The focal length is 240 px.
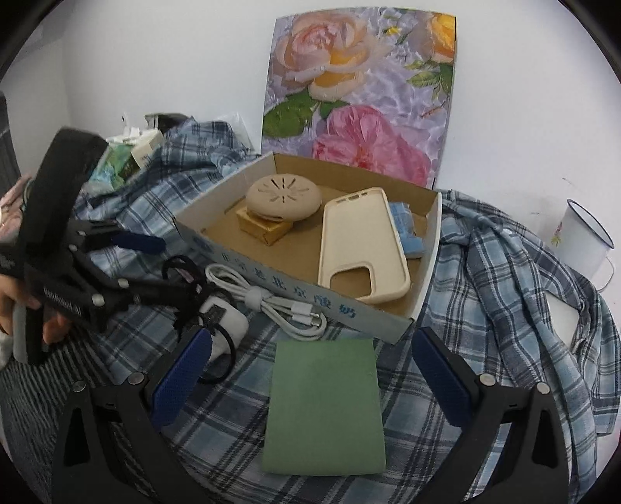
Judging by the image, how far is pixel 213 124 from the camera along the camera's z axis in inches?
15.85

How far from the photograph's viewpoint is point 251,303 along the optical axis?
0.178 metres

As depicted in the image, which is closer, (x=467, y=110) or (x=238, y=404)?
(x=238, y=404)

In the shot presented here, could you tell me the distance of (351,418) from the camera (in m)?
0.117

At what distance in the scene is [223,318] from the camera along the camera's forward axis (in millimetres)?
147

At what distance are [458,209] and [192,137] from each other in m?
0.455

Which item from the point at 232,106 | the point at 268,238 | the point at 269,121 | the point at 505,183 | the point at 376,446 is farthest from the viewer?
the point at 232,106

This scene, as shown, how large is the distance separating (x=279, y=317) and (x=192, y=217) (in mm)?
154

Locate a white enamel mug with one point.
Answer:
[582, 237]

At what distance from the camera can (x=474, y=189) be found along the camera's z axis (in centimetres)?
31.4

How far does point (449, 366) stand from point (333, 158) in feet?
1.062

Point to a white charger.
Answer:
[227,318]

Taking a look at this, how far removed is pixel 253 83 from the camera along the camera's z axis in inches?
14.88

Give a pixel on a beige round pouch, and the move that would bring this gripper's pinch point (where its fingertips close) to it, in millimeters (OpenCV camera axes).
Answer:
[283, 196], offset (-27, -102, 114)

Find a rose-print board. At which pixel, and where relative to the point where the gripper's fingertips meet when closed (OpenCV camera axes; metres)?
[361, 101], offset (0.071, -0.254, 0.144)

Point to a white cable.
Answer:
(268, 299)

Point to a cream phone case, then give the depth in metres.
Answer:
[361, 248], 0.210 metres

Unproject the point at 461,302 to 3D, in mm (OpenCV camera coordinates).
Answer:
(138, 40, 182)

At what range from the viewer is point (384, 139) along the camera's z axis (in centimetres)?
28.3

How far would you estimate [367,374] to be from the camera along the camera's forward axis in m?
0.140

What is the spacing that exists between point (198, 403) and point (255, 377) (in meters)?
0.046

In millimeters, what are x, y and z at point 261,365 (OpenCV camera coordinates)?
(-34, 75, 155)

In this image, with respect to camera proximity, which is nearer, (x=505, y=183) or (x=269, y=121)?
(x=505, y=183)
